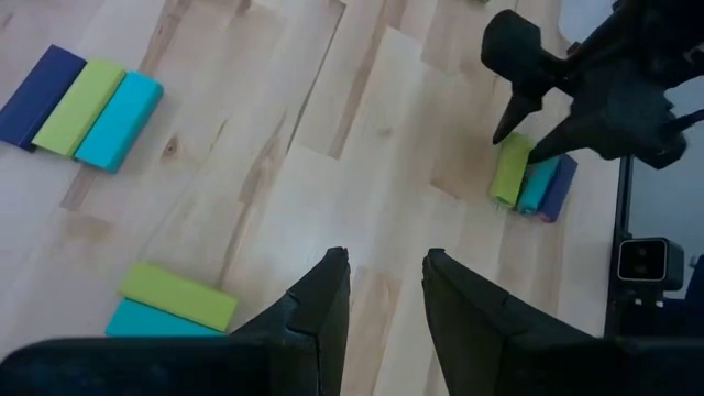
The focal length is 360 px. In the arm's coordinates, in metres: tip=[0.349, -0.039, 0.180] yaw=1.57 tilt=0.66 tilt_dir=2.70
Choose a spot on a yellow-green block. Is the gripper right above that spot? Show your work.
Yellow-green block: at (59, 136)
Spot straight below the gripper: (296, 279)
Offset right in the image: about -0.167 m
Offset up in the image: about 0.094 m
Image right, in the arm's axes = (cos(yaw), sin(yaw)) = (cos(1.57), sin(1.57)) = (0.001, 1.000)
Image up, in the arm's axes = (-sin(yaw), cos(yaw)) = (-1.000, 0.001)
Move = offset right * image right + offset up * image up = -0.167 * (0.001, 1.000) + 0.094 * (-1.000, 0.001) = (-0.094, -0.167) m
Target = tip + move = (0.349, -0.039) + (-0.094, -0.167) = (0.255, -0.206) m
Distance to move = sqrt((-0.094)^2 + (-0.167)^2) = 0.192 m
Lined up (within 0.02 m)? 0.192 >= 0.02, so no
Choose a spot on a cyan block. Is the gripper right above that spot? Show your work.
Cyan block: at (123, 119)
Spot straight below the gripper: (296, 279)
Offset right in the image: about -0.130 m
Offset up in the image: about 0.111 m
Image right, in the arm's axes = (cos(yaw), sin(yaw)) = (cos(1.57), sin(1.57)) = (0.001, 1.000)
Image up, in the arm's axes = (-sin(yaw), cos(yaw)) = (-1.000, 0.001)
Move = offset right * image right + offset up * image up = -0.130 * (0.001, 1.000) + 0.111 * (-1.000, 0.001) = (-0.111, -0.130) m
Target = tip + move = (0.349, -0.039) + (-0.111, -0.130) = (0.238, -0.169) m
Distance to move = sqrt((-0.111)^2 + (-0.130)^2) = 0.171 m
Lined up (within 0.02 m)? 0.171 >= 0.02, so no
